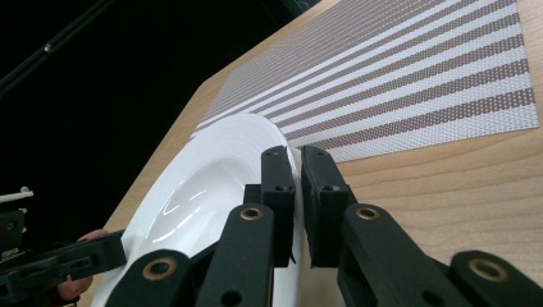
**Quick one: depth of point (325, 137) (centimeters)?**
22.9

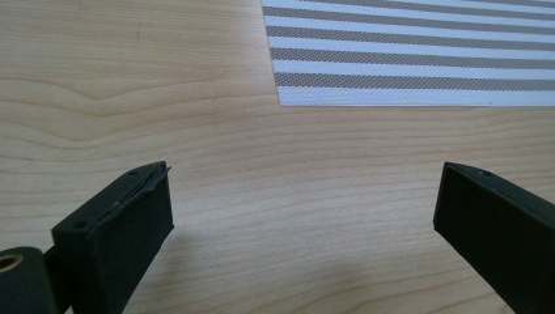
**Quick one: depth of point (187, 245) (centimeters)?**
11.3

